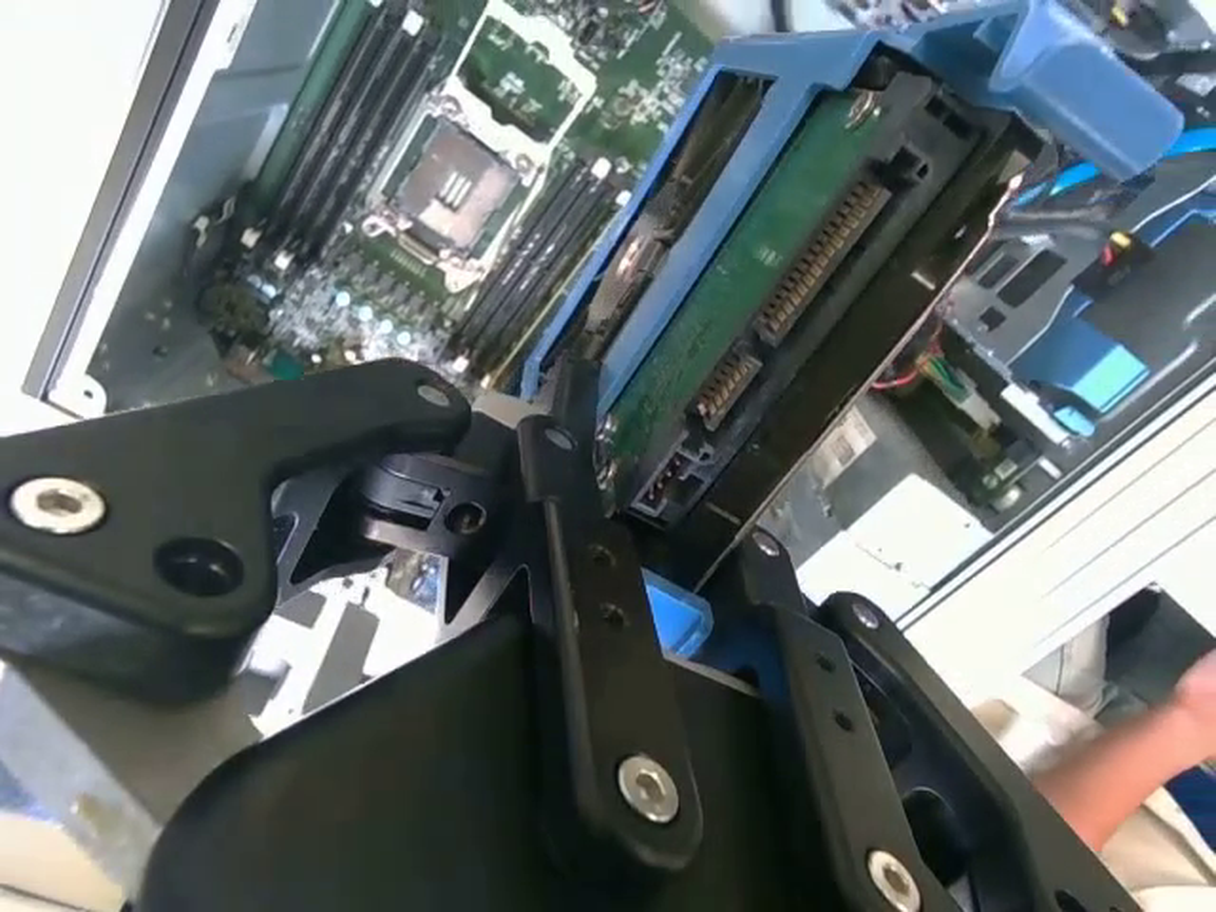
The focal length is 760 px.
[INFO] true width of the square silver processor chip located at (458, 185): 4.9 centimetres.
